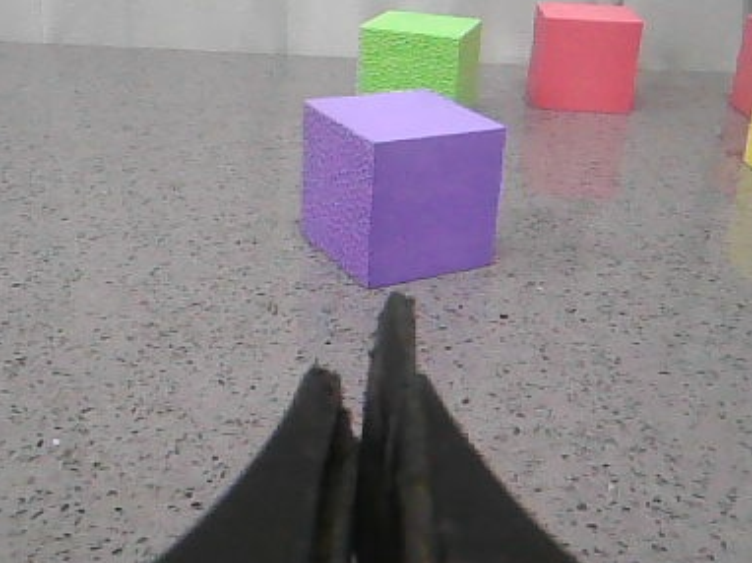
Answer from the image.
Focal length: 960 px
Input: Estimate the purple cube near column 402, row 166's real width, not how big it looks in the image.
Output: 80 millimeters
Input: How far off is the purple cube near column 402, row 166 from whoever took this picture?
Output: 356 millimeters
